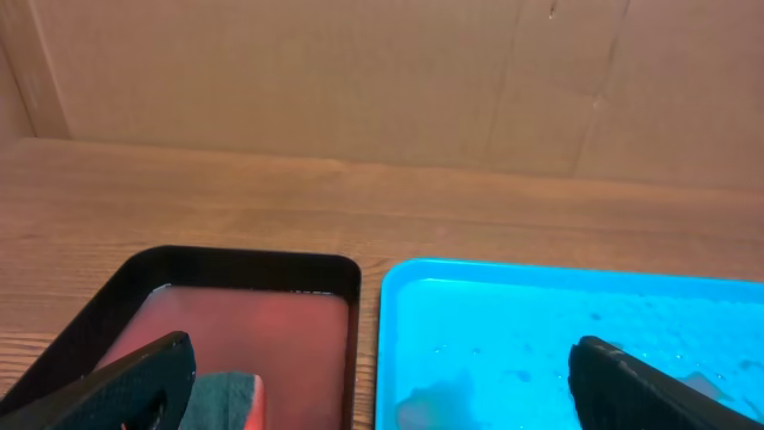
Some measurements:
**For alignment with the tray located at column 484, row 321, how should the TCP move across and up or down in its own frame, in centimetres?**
8.6 cm to the right, 15.6 cm down

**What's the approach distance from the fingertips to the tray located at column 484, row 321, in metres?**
0.189 m

